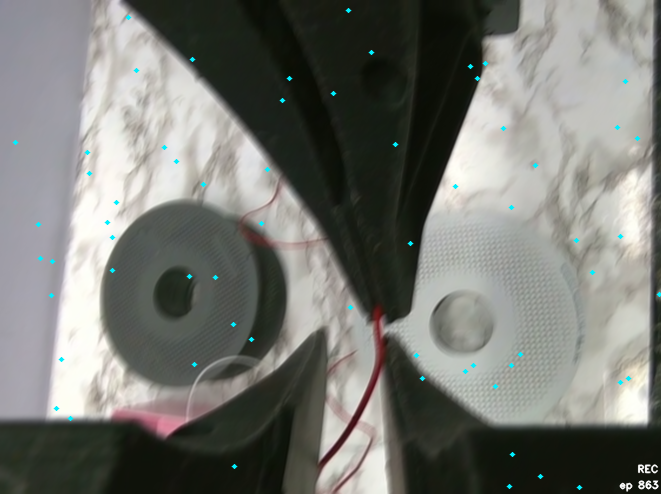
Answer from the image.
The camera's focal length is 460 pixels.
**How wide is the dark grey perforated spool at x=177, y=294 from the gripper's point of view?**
20.7 cm

